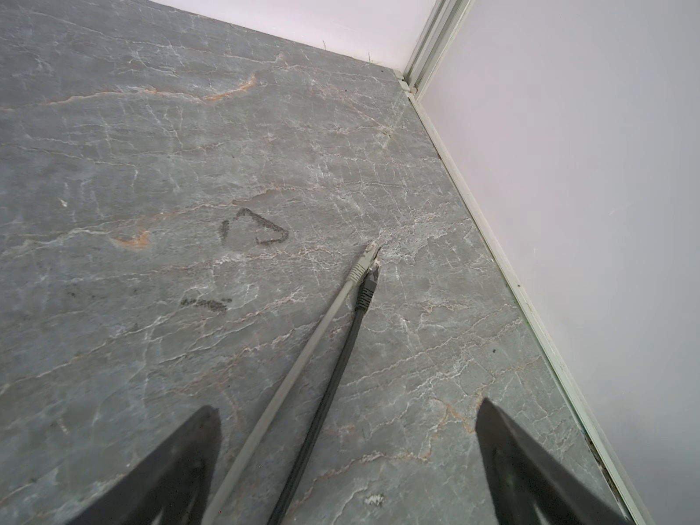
Along the tool axis, the dark plug near (366, 293) sits beyond the tool tip by twelve centimetres.
To line up with the dark plug near (366, 293), the gripper must shift right.
